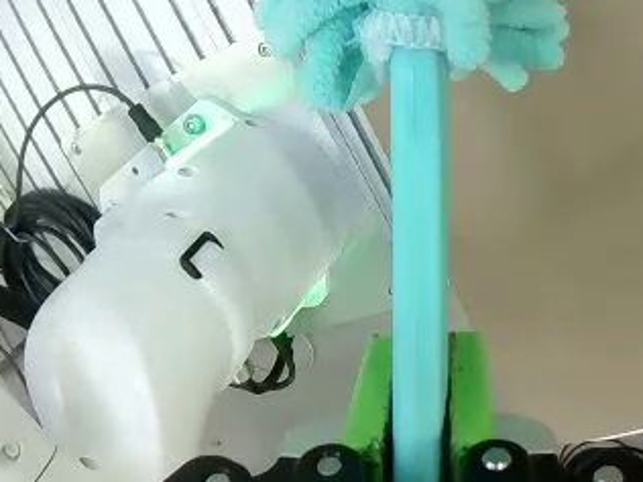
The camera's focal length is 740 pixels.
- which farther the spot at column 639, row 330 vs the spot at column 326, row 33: The spot at column 639, row 330.
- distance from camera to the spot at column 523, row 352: 41.0 centimeters.
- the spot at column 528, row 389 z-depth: 42.2 centimeters.
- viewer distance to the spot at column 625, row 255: 35.6 centimeters.
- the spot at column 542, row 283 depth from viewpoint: 38.4 centimeters.
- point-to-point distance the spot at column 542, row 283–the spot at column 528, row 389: 7.5 centimeters.
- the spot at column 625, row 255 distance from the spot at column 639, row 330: 4.8 centimeters.
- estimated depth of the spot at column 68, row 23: 59.1 centimeters.
